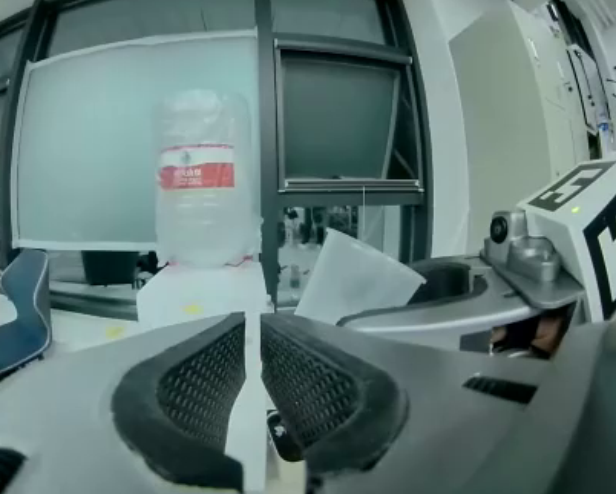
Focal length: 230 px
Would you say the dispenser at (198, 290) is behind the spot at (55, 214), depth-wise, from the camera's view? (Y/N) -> N
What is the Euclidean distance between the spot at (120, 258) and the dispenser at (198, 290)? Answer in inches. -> 55.3 inches
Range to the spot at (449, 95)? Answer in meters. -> 1.018 meters
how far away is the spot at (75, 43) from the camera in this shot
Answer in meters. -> 0.661 meters
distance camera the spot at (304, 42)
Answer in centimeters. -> 94.2 centimeters
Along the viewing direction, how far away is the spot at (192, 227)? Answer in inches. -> 18.8 inches
